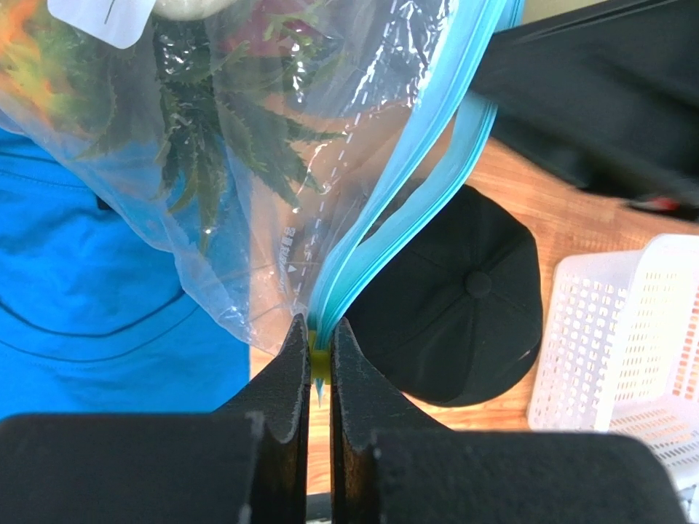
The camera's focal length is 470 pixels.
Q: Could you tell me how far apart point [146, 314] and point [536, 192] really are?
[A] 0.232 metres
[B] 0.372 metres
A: [B]
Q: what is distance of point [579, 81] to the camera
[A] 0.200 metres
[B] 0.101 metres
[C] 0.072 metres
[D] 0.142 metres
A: [D]
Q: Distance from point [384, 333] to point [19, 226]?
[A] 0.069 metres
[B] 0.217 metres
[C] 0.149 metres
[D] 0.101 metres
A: [B]
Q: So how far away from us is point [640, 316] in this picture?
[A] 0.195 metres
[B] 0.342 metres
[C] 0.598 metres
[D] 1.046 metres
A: [C]
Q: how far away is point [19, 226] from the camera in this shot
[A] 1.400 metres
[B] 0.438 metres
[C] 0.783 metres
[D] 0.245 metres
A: [D]
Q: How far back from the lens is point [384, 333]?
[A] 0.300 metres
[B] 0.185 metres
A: [A]
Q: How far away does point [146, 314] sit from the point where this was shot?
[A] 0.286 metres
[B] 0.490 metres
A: [A]
